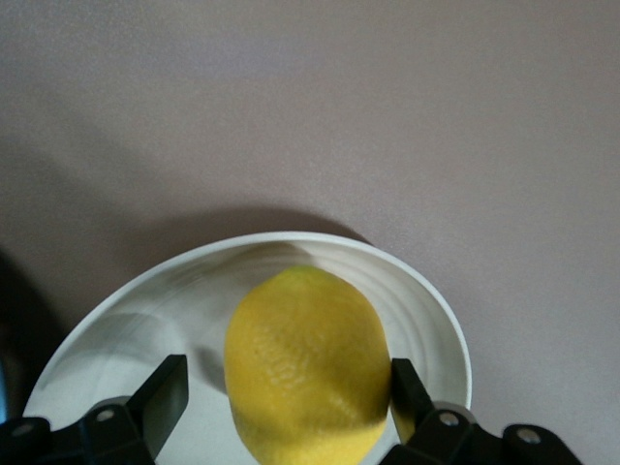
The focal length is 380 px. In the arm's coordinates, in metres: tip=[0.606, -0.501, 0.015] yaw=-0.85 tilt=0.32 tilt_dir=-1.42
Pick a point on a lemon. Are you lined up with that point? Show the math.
Lemon: pixel (309, 364)
Where the gripper would land: (289, 378)
Error right in the picture: about 0.000 m
Error up in the picture: about 0.030 m
Picture right, in the arm's axes = (cos(yaw), sin(yaw)) = (cos(-0.85), sin(-0.85)) = (0.660, -0.751)
Picture up, in the arm's axes = (-sin(yaw), cos(yaw)) = (0.751, 0.660)
Move = error right * picture right + error up * picture up = 0.000 * (0.660, -0.751) + 0.030 * (0.751, 0.660) = (0.023, 0.020) m
New position = tip + move = (0.606, -0.501) + (0.023, 0.020) = (0.629, -0.481) m
Distance to move = sqrt(0.023^2 + 0.020^2) = 0.030 m
Lined up (within 0.02 m)? 0.030 >= 0.02, so no
